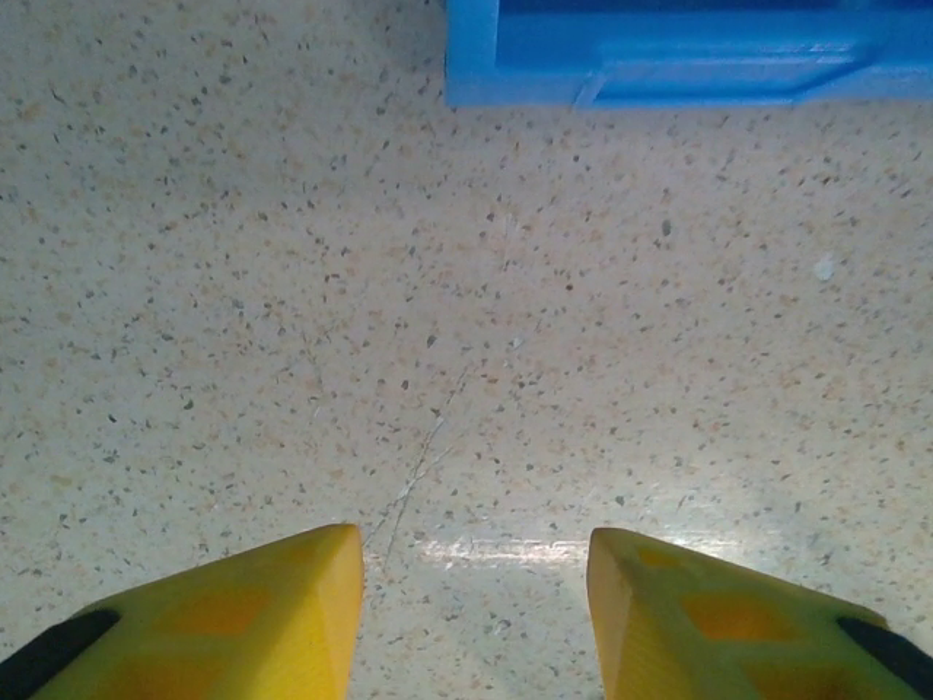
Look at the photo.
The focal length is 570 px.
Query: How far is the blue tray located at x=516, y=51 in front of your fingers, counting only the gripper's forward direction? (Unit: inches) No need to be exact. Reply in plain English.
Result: The remaining forward travel before the fingers are even with the blue tray located at x=516, y=51 is 4 inches.
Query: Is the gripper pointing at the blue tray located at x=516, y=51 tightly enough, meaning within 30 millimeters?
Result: Nope.
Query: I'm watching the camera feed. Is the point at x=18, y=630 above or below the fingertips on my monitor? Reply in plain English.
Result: The point at x=18, y=630 appears below the fingertips in the image.
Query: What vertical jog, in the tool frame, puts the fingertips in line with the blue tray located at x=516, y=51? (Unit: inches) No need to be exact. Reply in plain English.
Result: In the gripper frame, the vertical correction needed to align with the blue tray located at x=516, y=51 is 3 inches up.
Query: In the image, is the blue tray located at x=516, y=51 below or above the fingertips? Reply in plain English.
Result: The blue tray located at x=516, y=51 appears above the fingertips in the image.
